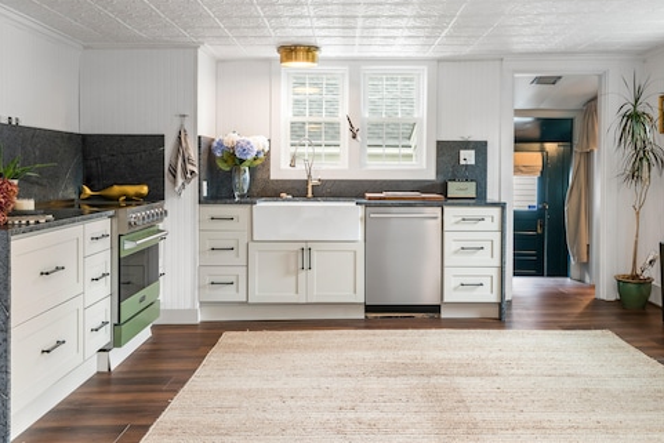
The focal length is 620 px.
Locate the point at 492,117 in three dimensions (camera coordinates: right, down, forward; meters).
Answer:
(1.50, -0.97, 5.70)

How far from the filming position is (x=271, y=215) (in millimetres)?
5125

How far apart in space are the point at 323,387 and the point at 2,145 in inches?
99.4

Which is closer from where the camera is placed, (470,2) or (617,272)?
(470,2)

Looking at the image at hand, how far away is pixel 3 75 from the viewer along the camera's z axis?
4.03 meters

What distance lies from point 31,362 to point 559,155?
251 inches

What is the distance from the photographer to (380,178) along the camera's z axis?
582cm

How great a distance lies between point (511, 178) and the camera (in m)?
5.79

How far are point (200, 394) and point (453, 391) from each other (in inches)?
54.1

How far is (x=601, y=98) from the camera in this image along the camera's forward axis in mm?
5708

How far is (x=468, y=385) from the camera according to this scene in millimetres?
3482

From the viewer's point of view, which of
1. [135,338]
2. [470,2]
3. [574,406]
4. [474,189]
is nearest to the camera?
[574,406]

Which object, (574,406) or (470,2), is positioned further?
(470,2)

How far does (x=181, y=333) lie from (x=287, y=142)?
6.69ft

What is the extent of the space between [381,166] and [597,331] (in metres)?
2.39

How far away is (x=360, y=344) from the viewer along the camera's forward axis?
4374 millimetres

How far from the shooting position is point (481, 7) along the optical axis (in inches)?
154

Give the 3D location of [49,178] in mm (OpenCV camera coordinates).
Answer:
(-2067, -316, 4601)

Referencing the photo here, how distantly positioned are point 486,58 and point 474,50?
384mm

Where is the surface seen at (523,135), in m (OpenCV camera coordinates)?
(2.38, -1.06, 7.52)

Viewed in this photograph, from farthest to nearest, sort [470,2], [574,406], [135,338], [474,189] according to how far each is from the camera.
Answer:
[474,189], [135,338], [470,2], [574,406]

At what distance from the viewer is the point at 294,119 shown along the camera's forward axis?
5.85m

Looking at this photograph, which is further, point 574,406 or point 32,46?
point 32,46
